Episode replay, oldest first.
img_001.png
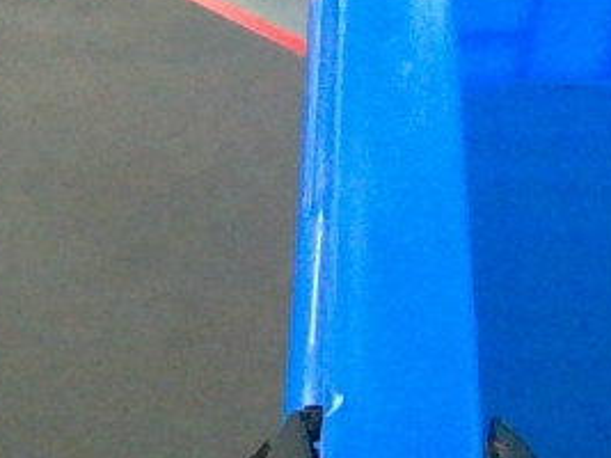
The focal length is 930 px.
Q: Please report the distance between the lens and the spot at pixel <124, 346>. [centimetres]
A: 54.5
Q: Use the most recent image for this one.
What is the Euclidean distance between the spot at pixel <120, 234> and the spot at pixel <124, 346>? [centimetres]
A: 13.8
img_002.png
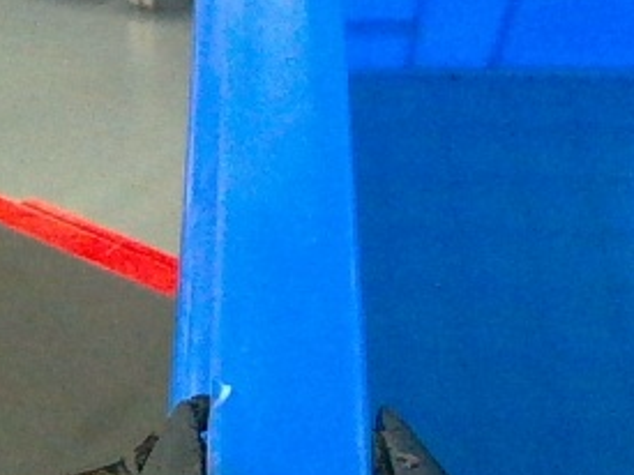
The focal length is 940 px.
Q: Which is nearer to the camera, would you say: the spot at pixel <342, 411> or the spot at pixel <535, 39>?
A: spot at pixel <342, 411>
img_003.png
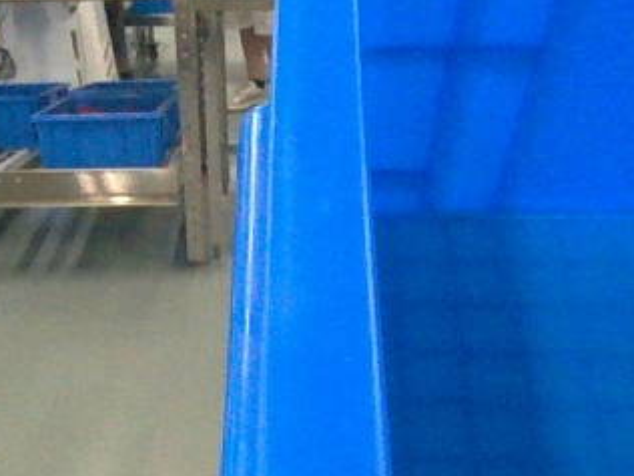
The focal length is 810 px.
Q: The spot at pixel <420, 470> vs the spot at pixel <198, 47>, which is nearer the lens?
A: spot at pixel <420, 470>
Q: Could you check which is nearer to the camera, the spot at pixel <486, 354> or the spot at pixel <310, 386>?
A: spot at pixel <310, 386>
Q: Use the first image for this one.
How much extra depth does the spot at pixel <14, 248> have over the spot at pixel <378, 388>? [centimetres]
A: 56.1
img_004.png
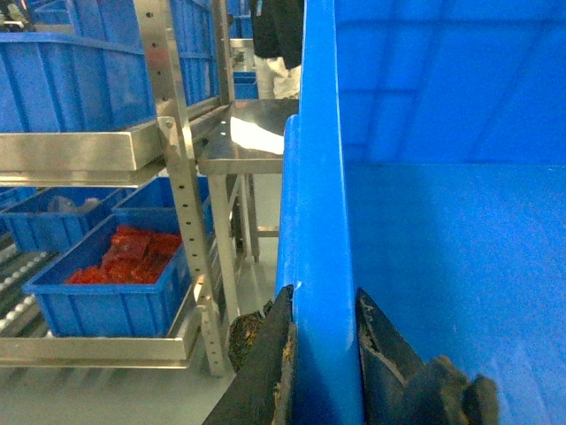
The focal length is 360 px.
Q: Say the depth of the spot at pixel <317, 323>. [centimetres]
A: 8.3
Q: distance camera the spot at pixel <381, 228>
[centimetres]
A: 27.7
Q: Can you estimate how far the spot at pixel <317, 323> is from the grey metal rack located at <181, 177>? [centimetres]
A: 77.4
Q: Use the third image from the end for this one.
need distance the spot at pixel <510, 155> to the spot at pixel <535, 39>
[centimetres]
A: 4.0
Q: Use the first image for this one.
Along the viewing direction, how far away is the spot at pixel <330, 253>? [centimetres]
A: 10.8
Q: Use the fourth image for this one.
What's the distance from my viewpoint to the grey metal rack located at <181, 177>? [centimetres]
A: 80.4
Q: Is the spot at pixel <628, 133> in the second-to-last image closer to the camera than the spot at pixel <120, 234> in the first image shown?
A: yes
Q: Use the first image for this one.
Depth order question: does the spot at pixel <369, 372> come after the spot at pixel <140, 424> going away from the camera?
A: no
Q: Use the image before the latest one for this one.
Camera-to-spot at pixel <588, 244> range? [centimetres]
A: 32.5
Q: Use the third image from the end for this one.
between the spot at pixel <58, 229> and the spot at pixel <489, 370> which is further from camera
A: spot at pixel <58, 229>
